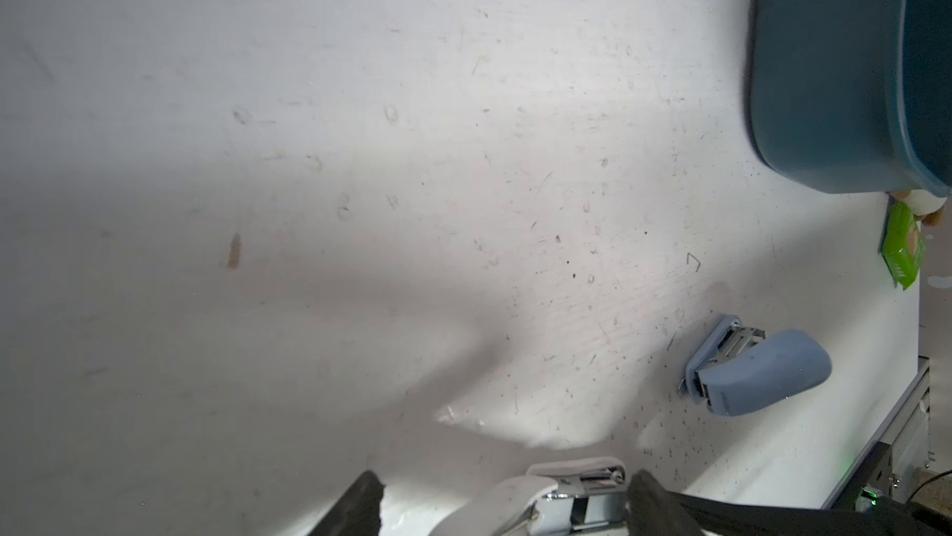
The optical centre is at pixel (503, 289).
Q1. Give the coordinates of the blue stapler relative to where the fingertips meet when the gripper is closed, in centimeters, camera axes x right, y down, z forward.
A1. [12.6, -1.2, 7.6]

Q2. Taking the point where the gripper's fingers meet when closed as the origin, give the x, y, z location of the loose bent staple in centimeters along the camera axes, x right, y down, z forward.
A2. [10.1, -6.5, 9.6]

